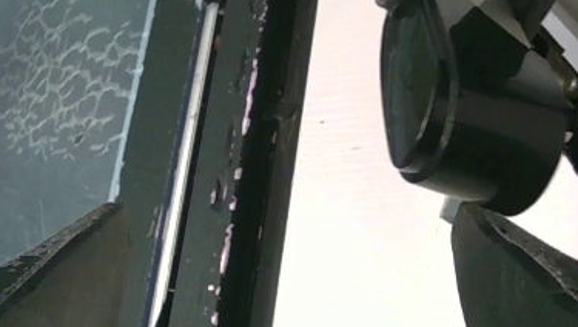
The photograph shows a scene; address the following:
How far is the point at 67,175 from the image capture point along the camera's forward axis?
51.0 cm

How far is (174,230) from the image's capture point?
40.5 cm

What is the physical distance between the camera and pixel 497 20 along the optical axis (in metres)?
0.132

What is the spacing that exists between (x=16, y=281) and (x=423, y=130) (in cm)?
7.0

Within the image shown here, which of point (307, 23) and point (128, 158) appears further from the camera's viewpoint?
point (128, 158)

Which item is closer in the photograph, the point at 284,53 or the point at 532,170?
the point at 532,170

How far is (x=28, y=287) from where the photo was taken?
9.6 cm

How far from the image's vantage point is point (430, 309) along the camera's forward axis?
27.6 cm

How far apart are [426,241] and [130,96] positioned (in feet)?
0.886

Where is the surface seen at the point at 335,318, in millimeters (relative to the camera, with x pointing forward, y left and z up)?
(309, -22, -72)

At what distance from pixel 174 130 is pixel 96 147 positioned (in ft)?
0.304

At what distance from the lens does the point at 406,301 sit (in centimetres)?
28.6

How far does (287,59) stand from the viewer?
39.1 centimetres

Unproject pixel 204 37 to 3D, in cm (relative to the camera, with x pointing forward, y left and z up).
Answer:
(43.5, 5.6, 8.3)

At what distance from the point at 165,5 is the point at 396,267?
0.908ft

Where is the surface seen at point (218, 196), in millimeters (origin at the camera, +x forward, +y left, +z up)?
(388, 41, -19)

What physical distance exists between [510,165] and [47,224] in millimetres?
459

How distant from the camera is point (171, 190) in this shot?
1.363 ft

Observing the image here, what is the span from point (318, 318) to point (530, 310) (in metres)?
0.222

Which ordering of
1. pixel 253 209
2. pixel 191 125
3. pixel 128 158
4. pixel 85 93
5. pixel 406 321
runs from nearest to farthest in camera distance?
pixel 406 321 < pixel 253 209 < pixel 191 125 < pixel 128 158 < pixel 85 93

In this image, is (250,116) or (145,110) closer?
(250,116)

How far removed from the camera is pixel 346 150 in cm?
33.1

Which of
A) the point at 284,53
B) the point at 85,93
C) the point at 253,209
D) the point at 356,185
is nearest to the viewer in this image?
the point at 356,185
